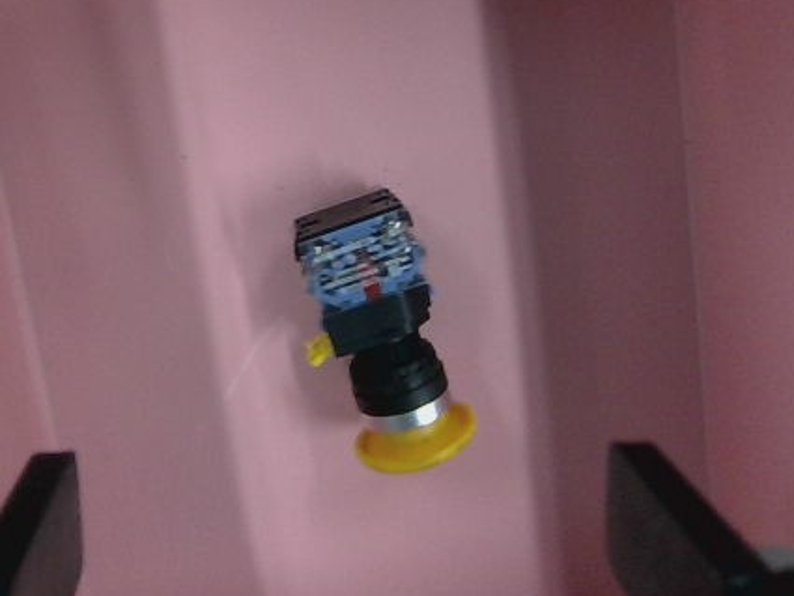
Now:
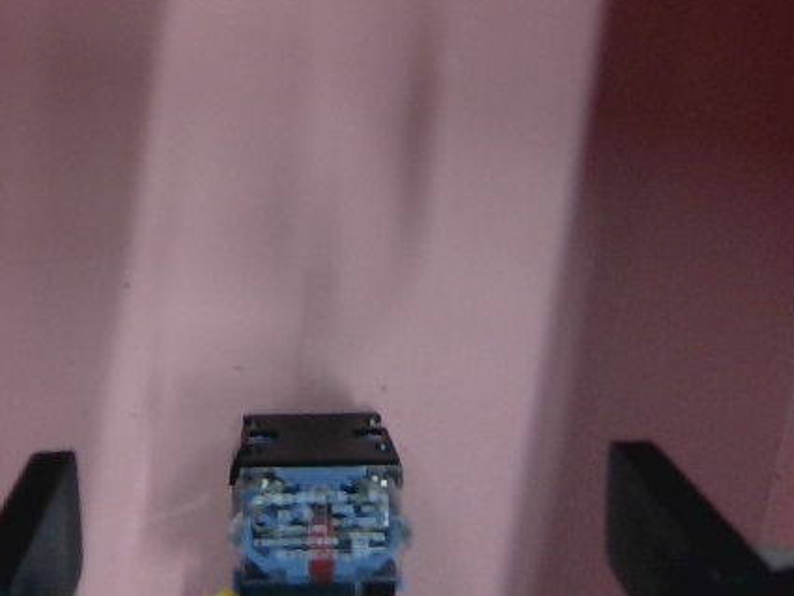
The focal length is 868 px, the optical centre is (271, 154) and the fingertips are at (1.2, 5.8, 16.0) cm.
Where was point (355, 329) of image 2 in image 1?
[352, 135]
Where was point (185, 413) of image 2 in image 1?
[253, 231]
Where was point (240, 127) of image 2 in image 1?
[227, 21]
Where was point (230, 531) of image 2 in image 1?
[304, 287]
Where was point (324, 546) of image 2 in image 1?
[369, 276]
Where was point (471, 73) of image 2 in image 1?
out of view
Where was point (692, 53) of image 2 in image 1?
out of view
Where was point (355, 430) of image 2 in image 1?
[372, 200]
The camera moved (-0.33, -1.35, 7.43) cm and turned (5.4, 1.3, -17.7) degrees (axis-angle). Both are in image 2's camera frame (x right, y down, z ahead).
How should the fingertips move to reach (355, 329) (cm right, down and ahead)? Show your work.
Match in image 1: (352, 135)
Lens distortion: small
Without the rotation = (352, 135) rotated by (-5.4, -1.3, 17.7) degrees = (322, 238)
Shift in y = 238 - 329 = -91 px
Pixels from centre = 238 - 154 = 84 px
Depth = (focal length * move down - pixels from centre * move ahead) / shift = (868 * (-1.35) - 84 * 7.43) / (-91) = (-1171.8 - 624.12) / (-91) = -1795.92 / (-91) = 19.7 cm
Right of the camera = (x - centre x) * depth / focal length = (355 - 271) * 19.7 / 868 = 1.9 cm
Down from the camera = (y - centre y) * depth / focal length = (329 - 154) * 19.7 / 868 = 4.0 cm
From the fingertips = (right, down, depth) - fingertips = (1.9, 4.0, 19.7) - (1.2, 5.8, 16.0) = (0.7, -1.8, 3.7) cm
Would the fingertips close on that exact spot? no
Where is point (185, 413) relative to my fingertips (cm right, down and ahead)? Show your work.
Match in image 1: (253, 231)
Lens distortion: small
Without the rotation = (253, 231) rotated by (-5.4, -1.3, 17.7) degrees = (198, 301)
Shift in y = 301 - 413 = -112 px
Pixels from centre = 301 - 154 = 147 px
Depth = (focal length * move down - pixels from centre * move ahead) / shift = (868 * (-1.35) - 147 * 7.43) / (-112) = (-1171.8 - 1092.21) / (-112) = -2264.01 / (-112) = 20.2 cm
Right of the camera = (x - centre x) * depth / focal length = (185 - 271) * 20.2 / 868 = -2.0 cm
Down from the camera = (y - centre y) * depth / focal length = (413 - 154) * 20.2 / 868 = 6.0 cm
From the fingertips = (right, down, depth) - fingertips = (-2.0, 6.0, 20.2) - (1.2, 5.8, 16.0) = (-3.2, 0.2, 4.2) cm
Would the fingertips close on that exact spot? no
